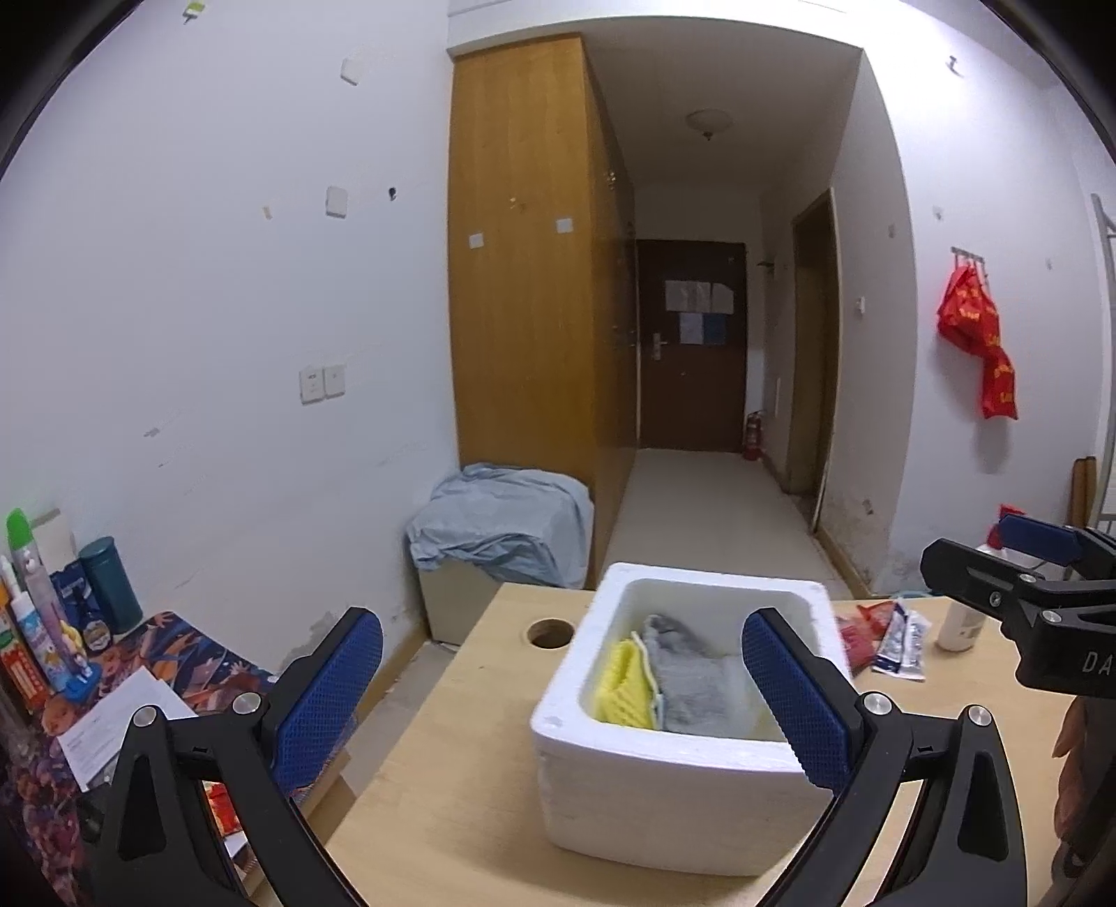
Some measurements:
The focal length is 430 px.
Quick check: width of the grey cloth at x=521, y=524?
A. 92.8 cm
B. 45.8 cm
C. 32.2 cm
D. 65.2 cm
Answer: D
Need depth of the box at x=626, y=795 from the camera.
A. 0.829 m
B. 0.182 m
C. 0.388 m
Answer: B
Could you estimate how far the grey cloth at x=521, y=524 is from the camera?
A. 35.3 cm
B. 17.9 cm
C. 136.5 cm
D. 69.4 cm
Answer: C
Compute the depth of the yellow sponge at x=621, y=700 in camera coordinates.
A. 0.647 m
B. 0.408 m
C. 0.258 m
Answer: C
